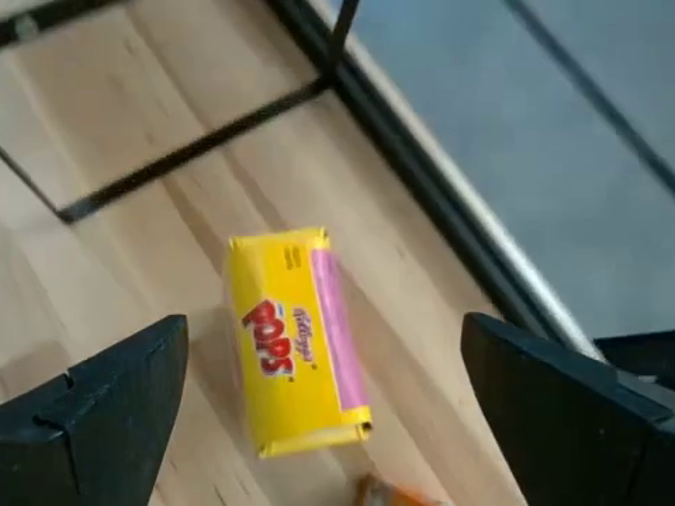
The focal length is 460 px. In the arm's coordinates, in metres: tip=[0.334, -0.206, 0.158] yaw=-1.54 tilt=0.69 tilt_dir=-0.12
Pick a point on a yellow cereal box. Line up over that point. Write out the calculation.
Yellow cereal box: at (304, 399)
Spot straight below the gripper: (305, 352)
Gap right in the picture ≈ 0.000 m
Gap up in the picture ≈ -0.015 m
Picture right, in the arm's axes = (cos(yaw), sin(yaw)) = (cos(-1.54), sin(-1.54)) = (0.031, -1.000)
Picture up, in the arm's axes = (-sin(yaw), cos(yaw)) = (1.000, 0.031)
Move = gap right × picture right + gap up × picture up = 0.000 × (0.031, -1.000) + (-0.015) × (1.000, 0.031) = (-0.015, 0.000) m
Goal = tip + move = (0.334, -0.206) + (-0.015, 0.000) = (0.319, -0.206) m
Length of the move = √((-0.015)² + 0.000²) = 0.015 m
Already lined up (within 0.02 m)? 0.015 < 0.02, so yes
